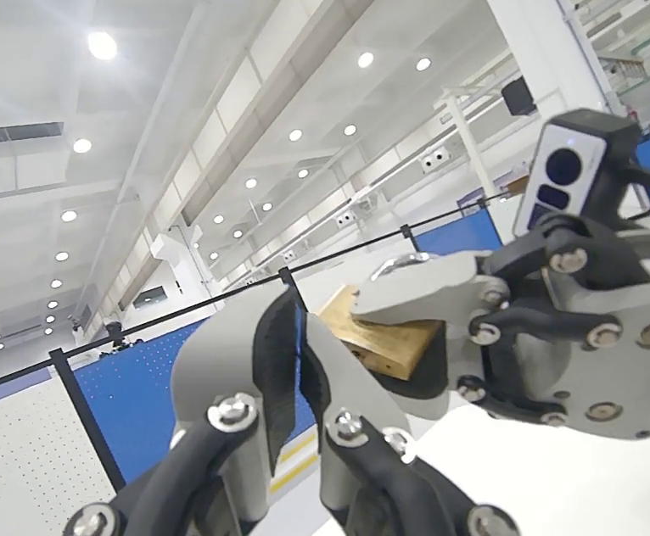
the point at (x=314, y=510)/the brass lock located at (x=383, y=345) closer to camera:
brass lock located at (x=383, y=345)
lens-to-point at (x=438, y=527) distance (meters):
0.066
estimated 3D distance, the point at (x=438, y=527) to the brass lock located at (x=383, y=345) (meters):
0.094
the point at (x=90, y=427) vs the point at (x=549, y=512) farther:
point at (x=90, y=427)
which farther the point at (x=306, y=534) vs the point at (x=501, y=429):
point at (x=306, y=534)
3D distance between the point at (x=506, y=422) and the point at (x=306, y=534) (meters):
1.328
